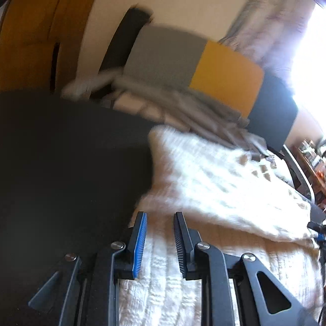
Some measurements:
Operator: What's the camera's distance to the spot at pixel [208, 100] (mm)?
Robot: Close to 677 millimetres.
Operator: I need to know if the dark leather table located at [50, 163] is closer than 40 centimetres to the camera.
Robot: Yep
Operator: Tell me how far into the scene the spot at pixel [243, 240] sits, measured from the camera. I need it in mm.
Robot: 156 millimetres.
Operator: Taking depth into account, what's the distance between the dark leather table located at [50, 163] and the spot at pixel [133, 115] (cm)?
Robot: About 20.6 centimetres.
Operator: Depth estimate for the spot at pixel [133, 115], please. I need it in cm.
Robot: I'd estimate 32.3 centimetres.
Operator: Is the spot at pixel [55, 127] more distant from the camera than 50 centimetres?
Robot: Nope
